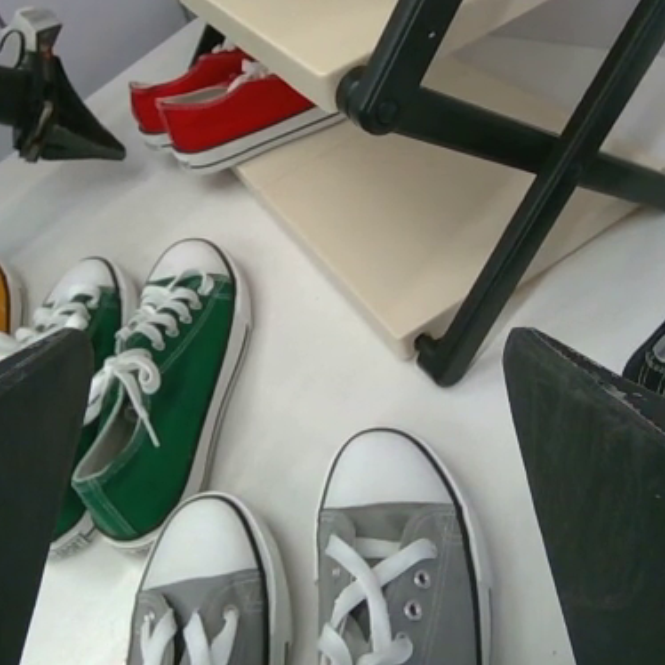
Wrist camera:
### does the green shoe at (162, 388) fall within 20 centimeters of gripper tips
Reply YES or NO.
NO

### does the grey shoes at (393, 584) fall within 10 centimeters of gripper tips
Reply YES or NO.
NO

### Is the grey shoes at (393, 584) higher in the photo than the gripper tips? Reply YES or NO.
NO

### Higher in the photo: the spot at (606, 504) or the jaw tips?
the jaw tips

